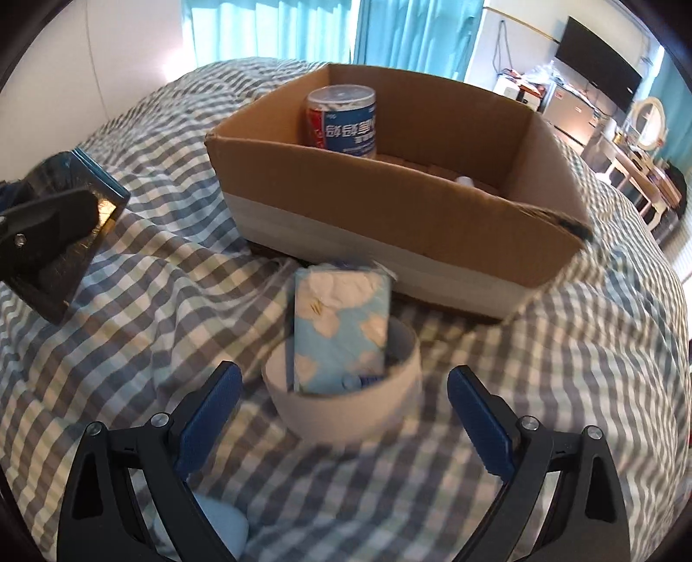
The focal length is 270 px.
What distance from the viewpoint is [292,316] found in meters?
0.159

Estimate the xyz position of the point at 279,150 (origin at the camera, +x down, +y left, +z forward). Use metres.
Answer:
(-0.065, 0.031, 0.109)

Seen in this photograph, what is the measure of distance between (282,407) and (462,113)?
289mm

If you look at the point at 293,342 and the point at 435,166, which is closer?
the point at 293,342

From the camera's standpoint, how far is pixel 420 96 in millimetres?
205

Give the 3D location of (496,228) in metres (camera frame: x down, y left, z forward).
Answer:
(-0.027, -0.066, 0.101)

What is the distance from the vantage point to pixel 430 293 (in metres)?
0.158

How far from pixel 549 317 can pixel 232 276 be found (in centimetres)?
23.2

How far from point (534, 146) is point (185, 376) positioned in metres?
0.306

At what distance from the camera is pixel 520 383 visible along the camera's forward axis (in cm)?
13.2

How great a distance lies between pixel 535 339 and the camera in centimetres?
14.7

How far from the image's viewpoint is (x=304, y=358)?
0.145 m

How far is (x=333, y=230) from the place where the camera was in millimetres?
142

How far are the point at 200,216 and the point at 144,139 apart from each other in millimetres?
123

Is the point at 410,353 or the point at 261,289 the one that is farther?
the point at 261,289

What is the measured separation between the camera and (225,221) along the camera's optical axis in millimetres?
201

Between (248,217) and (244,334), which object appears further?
(248,217)
